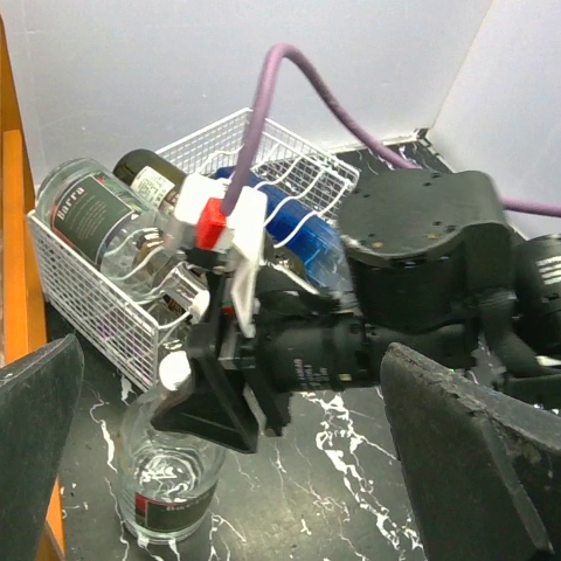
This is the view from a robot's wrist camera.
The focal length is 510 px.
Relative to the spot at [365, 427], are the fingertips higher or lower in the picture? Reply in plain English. The fingertips are higher in the picture.
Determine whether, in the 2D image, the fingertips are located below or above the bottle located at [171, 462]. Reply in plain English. In the 2D image, the fingertips are above the bottle located at [171, 462].
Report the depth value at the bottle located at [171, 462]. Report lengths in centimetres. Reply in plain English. From the viewpoint of this photo, the bottle located at [171, 462] is 38.9 cm away.
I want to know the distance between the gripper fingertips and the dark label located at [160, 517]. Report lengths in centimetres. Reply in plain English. Right now, the dark label located at [160, 517] is 33.4 cm from the gripper tips.
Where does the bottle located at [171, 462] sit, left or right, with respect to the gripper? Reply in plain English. From the hand's current position, the bottle located at [171, 462] is to the left.
